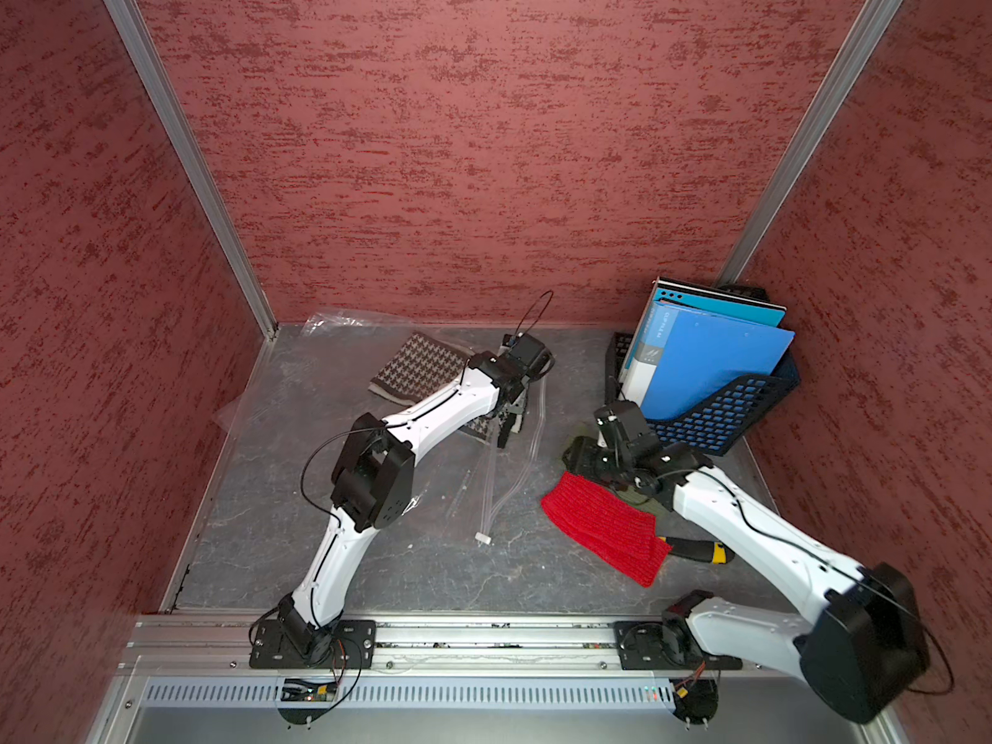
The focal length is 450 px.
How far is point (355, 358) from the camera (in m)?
1.150
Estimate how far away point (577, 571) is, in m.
0.836
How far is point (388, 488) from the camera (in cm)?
53.7
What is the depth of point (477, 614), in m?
0.804
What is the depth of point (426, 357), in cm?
113.4
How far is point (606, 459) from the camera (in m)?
0.709
